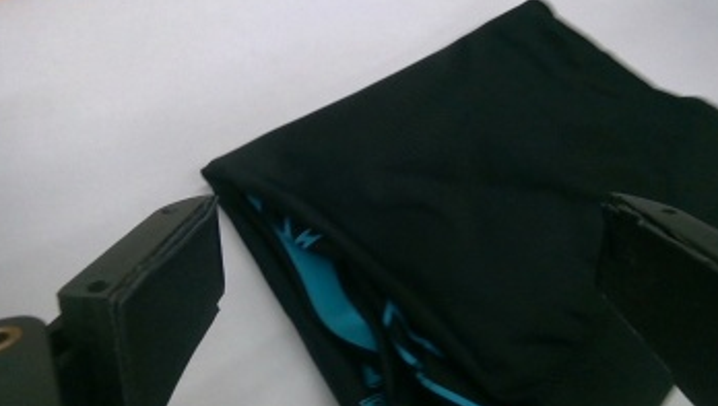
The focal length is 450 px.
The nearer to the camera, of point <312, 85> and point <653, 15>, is point <312, 85>.
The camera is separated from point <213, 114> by 205 millimetres.
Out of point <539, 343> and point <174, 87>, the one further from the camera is point <174, 87>.
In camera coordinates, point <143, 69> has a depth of 215 millimetres.
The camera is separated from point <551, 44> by 218 millimetres.
